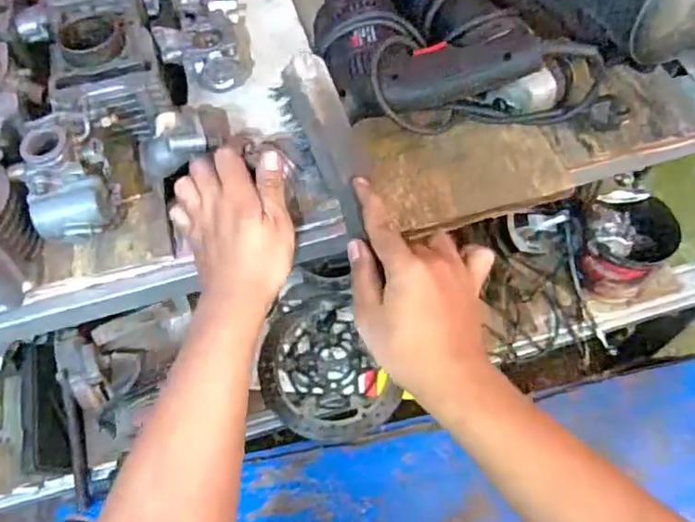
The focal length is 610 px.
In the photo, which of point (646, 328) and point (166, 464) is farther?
point (646, 328)

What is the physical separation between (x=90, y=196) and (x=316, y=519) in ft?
2.251

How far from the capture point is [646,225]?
105.0 cm

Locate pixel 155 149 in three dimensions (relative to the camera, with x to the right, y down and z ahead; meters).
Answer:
(-0.176, -0.104, 0.545)

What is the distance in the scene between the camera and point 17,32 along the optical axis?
0.586 metres

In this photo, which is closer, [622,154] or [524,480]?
[524,480]

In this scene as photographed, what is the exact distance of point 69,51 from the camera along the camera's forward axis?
53.2 centimetres

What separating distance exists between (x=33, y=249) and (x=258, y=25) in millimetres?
332

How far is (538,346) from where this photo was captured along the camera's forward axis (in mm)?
1065

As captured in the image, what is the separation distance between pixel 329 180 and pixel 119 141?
228mm

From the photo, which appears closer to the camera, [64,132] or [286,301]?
[64,132]

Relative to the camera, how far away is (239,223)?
18.48 inches

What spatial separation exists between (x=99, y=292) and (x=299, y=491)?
59.2cm

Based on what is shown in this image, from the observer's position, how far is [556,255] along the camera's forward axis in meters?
1.078

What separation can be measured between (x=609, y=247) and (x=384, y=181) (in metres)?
0.577

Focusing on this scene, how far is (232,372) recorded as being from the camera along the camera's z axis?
0.436 m

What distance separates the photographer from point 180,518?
1.254 feet

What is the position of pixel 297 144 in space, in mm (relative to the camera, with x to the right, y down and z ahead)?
(-42, -99, 501)

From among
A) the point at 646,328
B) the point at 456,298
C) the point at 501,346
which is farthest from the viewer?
the point at 646,328

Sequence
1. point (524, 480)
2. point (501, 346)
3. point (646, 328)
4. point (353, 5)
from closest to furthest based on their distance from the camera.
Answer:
point (524, 480) < point (353, 5) < point (501, 346) < point (646, 328)

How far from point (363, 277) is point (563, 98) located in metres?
0.268

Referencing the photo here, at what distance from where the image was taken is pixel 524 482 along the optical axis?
39.3 cm

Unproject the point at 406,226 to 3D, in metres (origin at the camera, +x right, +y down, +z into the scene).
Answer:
(0.050, -0.031, 0.518)
